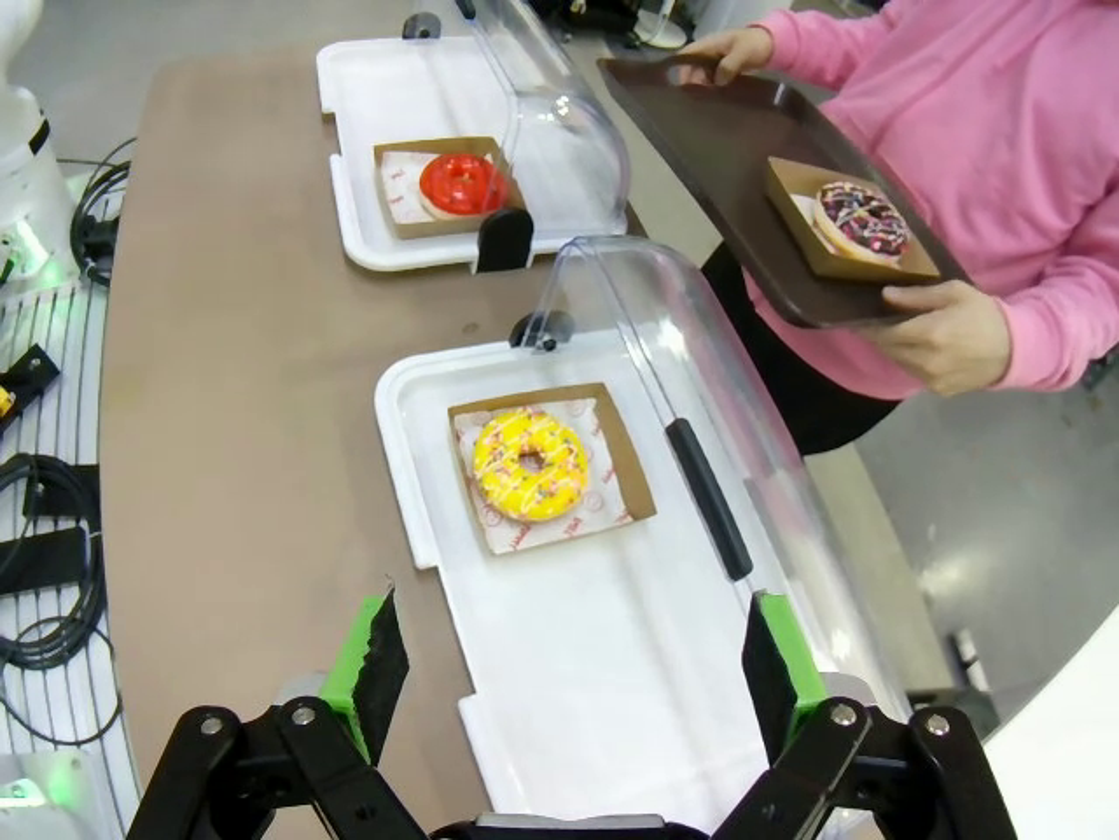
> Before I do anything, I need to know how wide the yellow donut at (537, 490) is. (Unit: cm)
It's about 9.0cm across.
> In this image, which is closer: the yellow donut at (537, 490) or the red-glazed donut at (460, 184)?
The yellow donut is in front.
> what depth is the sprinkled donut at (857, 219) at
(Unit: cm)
Its depth is about 44.4cm.
